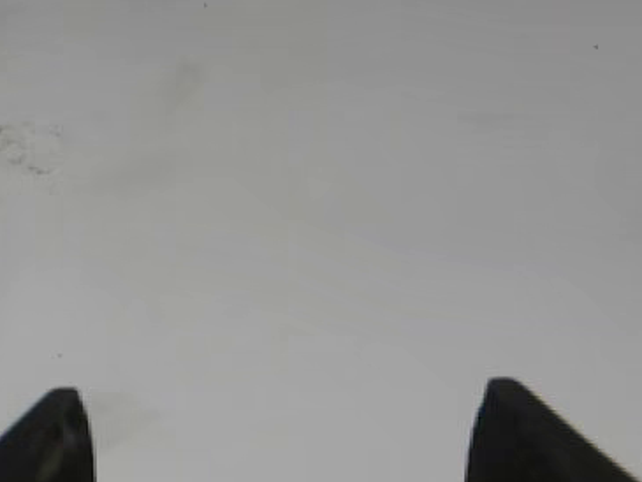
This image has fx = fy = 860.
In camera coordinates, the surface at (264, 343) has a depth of 391mm.
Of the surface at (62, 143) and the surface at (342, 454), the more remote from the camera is the surface at (62, 143).
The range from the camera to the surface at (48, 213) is 441mm.
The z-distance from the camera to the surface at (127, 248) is 427mm.
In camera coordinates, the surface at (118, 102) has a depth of 495mm.
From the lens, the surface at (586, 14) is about 541mm away.
